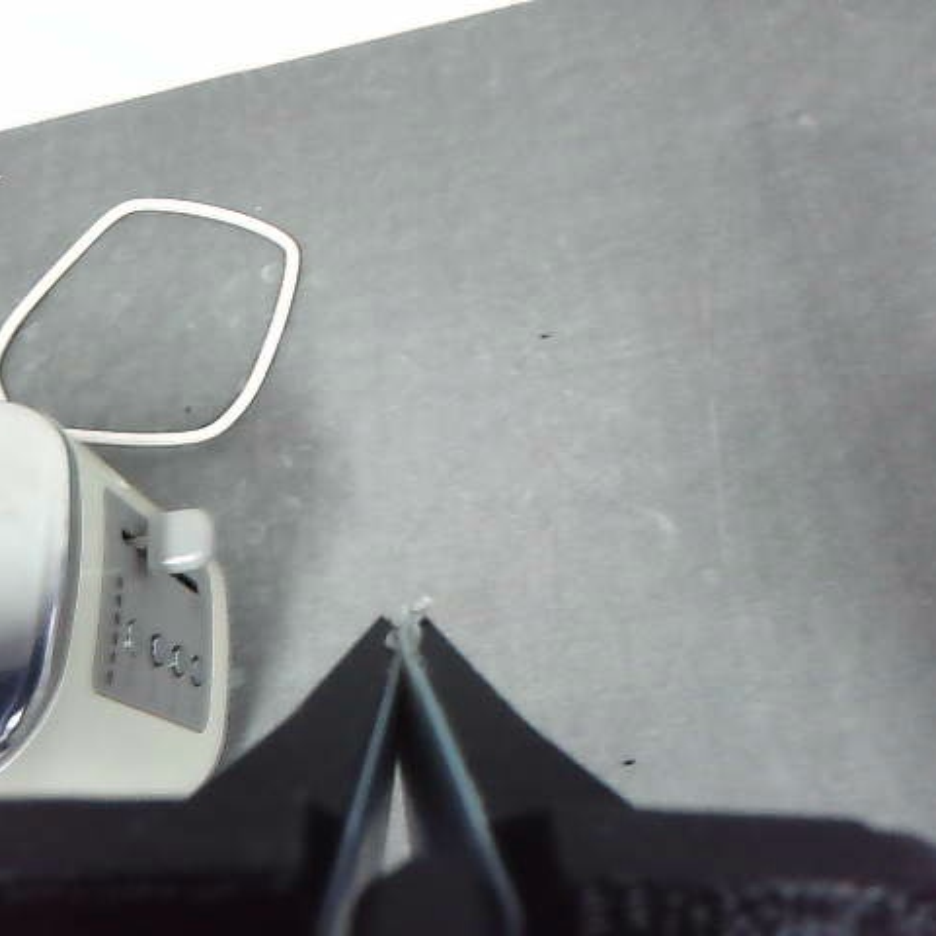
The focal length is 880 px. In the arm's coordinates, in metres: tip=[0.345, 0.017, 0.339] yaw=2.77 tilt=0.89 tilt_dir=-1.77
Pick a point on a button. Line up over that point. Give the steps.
Button: pixel (182, 541)
Where the gripper would land: (545, 849)
Offset right in the picture ~ -0.129 m
Offset up in the picture ~ 0.100 m
Picture right, in the arm's axes = (cos(yaw), sin(yaw)) = (cos(2.77), sin(2.77)) = (-0.932, 0.363)
Picture up, in the arm's axes = (-sin(yaw), cos(yaw)) = (-0.363, -0.932)
Move = offset right * picture right + offset up * picture up = -0.129 * (-0.932, 0.363) + 0.100 * (-0.363, -0.932) = (0.084, -0.140) m
Goal = tip + move = (0.345, 0.017) + (0.084, -0.140) = (0.429, -0.123) m
Length of the move = sqrt(0.084**2 + (-0.140)**2) = 0.163 m
Already lined up (within 0.02 m)? 0.163 >= 0.02, so no
